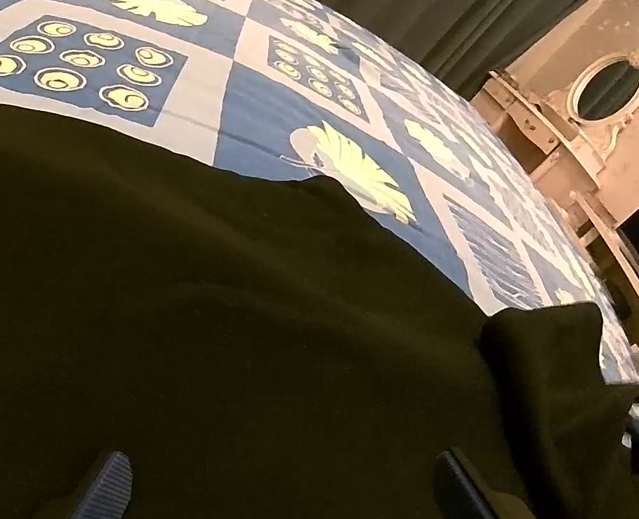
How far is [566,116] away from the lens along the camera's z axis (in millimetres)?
2555

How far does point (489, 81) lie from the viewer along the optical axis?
9.426 feet

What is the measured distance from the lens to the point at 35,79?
205 mm

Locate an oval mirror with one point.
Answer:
[609, 86]

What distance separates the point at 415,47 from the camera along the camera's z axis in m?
2.787

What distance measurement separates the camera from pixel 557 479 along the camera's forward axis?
7.62 inches

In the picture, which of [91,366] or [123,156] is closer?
[91,366]

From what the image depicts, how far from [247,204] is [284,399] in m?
0.106

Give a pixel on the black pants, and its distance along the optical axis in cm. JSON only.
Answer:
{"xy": [83, 324], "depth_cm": 11.8}

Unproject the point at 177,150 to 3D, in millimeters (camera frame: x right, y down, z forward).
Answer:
(-80, -66, 236)

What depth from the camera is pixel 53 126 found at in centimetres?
17.0

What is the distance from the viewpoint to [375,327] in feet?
0.638

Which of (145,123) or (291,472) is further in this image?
(145,123)

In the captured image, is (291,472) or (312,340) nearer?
(291,472)

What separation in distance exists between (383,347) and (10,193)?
0.549ft

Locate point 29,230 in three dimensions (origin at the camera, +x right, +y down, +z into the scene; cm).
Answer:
(-9.9, -1.4, 12.5)

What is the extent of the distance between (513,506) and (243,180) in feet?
0.646

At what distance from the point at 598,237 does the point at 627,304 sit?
39.5 cm

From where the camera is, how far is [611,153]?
2229 mm
